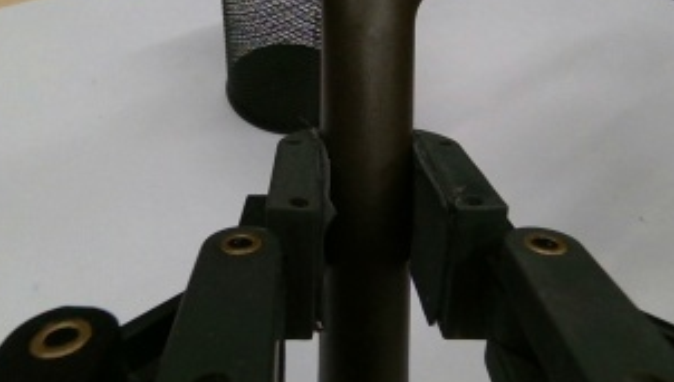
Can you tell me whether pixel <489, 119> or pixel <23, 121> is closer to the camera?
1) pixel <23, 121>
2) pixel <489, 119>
1
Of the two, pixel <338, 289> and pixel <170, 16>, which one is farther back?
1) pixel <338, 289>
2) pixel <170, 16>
2
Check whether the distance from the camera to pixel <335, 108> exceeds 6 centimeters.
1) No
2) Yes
2
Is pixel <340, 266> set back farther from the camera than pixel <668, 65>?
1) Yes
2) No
2
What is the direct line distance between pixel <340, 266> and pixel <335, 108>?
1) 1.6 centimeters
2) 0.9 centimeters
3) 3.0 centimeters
3
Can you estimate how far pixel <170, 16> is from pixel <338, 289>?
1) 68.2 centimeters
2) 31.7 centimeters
2
